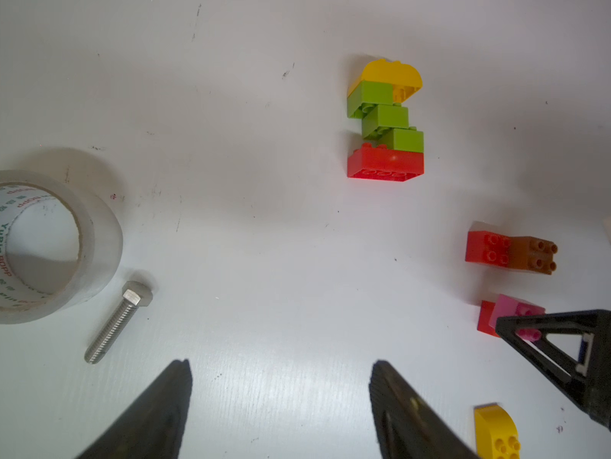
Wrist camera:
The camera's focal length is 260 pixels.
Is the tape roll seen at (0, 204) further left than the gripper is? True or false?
True
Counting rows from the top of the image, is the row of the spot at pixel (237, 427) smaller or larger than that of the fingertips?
Larger
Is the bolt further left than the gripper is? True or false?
True
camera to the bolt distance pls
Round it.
0.20 metres
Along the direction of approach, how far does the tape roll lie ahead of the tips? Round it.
0.11 metres
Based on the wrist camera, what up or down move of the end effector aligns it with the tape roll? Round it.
Up 0.02 metres
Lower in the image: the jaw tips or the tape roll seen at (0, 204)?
The jaw tips
